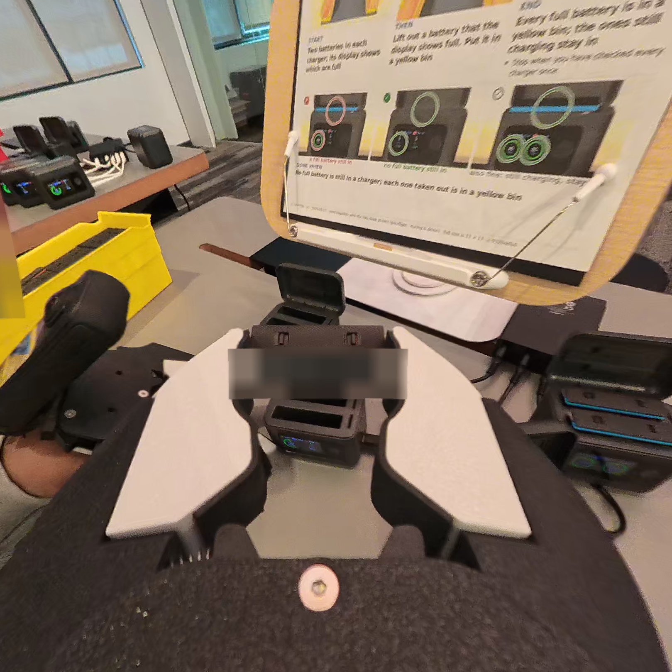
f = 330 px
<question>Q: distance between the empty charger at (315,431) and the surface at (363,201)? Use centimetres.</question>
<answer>21.1 cm.</answer>
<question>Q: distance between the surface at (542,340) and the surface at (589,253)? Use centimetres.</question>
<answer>10.2 cm.</answer>
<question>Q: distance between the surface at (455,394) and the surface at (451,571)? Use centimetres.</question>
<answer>5.0 cm.</answer>
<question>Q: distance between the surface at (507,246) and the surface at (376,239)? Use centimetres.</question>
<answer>10.8 cm.</answer>
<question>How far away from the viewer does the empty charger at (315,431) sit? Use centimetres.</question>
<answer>24.1 cm.</answer>
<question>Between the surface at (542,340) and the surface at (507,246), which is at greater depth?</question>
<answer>The surface at (542,340).</answer>
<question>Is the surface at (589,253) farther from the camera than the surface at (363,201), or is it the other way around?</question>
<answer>The surface at (363,201).</answer>
